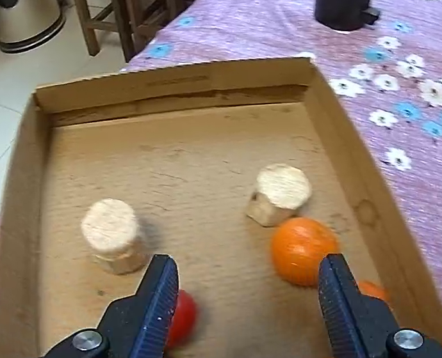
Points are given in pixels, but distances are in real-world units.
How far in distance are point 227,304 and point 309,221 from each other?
60 mm

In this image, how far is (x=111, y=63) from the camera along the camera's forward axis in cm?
158.4

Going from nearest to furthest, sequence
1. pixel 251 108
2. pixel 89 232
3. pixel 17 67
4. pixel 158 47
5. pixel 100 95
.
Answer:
pixel 89 232 → pixel 100 95 → pixel 251 108 → pixel 158 47 → pixel 17 67

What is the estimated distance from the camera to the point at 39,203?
23.0 cm

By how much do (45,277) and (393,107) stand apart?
0.28 m

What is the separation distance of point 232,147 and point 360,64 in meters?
0.15

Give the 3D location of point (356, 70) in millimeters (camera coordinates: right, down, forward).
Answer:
(117, -94, 321)

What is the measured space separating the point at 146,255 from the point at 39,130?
4.65 inches

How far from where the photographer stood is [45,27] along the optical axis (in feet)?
5.61

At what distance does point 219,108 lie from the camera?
286 millimetres

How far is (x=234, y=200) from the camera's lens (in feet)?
0.78

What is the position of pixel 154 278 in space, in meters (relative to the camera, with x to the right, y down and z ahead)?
(-0.019, 0.028, 0.106)

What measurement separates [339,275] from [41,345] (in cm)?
16.0

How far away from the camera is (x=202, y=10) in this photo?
0.38m

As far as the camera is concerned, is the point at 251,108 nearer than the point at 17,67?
Yes

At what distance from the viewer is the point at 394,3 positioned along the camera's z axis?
0.40m

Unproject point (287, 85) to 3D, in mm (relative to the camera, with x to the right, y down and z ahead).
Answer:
(49, -70, 284)

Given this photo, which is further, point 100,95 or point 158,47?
point 158,47

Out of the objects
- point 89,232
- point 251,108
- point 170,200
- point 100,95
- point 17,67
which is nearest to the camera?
point 89,232

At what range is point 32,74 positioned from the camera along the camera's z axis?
1.59m

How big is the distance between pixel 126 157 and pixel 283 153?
0.346 ft

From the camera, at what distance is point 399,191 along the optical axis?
0.808 feet
